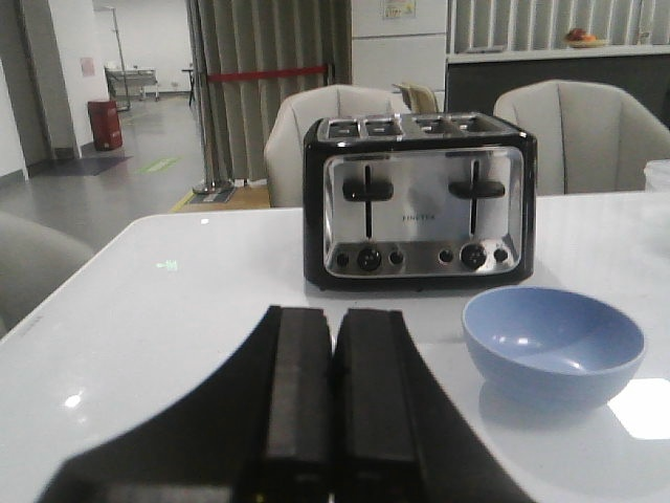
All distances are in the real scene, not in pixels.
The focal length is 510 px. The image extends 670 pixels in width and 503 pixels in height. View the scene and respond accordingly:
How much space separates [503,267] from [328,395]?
53.1 centimetres

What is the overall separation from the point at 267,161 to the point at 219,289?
858 millimetres

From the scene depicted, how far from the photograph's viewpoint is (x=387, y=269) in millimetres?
582

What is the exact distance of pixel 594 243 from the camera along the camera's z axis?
72.9 centimetres

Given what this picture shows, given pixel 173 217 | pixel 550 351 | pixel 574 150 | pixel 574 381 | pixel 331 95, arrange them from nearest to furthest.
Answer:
pixel 574 381, pixel 550 351, pixel 173 217, pixel 574 150, pixel 331 95

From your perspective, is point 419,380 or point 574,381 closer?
point 419,380

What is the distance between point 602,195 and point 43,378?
0.904 meters

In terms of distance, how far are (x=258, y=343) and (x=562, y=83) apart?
65.54 inches

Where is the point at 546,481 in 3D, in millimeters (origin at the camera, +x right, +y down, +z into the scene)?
(139, 166, 340)

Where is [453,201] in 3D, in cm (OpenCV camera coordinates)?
(13.0, -2.9, 56.5)

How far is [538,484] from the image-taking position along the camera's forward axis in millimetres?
339

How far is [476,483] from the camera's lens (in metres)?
0.066

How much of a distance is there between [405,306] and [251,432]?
51.7cm

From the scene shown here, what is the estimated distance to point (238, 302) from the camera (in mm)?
602

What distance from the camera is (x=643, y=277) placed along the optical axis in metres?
0.621

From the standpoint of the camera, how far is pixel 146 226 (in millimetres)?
885

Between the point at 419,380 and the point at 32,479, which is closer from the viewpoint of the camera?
the point at 419,380

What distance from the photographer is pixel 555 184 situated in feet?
4.946

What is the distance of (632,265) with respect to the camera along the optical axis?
651mm

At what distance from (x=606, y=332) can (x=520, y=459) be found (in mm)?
141

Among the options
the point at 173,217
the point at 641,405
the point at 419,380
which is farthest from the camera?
the point at 173,217

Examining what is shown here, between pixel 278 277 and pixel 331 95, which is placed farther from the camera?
pixel 331 95

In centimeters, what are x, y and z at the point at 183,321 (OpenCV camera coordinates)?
(-16.7, 10.2, 56.6)
